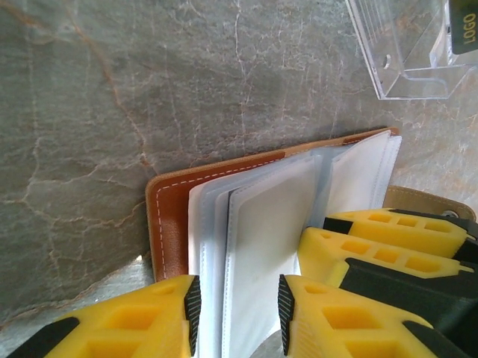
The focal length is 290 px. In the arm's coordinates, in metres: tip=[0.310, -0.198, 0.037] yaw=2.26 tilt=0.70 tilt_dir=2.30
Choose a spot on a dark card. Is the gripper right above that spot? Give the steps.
Dark card: at (464, 30)
Where the gripper would land: (211, 264)
Gap right in the picture ≈ 0.126 m
Gap up in the picture ≈ 0.075 m
Picture right, in the arm's axes = (cos(yaw), sin(yaw)) = (cos(2.26), sin(2.26)) = (-0.636, 0.772)
Picture up, in the arm's axes = (-sin(yaw), cos(yaw)) = (-0.772, -0.636)
Move = gap right × picture right + gap up × picture up = 0.126 × (-0.636, 0.772) + 0.075 × (-0.772, -0.636) = (-0.138, 0.050) m
Target = tip + move = (0.310, -0.198) + (-0.138, 0.050) = (0.172, -0.148) m
Distance to move = √((-0.138)² + 0.050²) = 0.147 m
Lined up (within 0.02 m)? 0.147 ≥ 0.02, so no
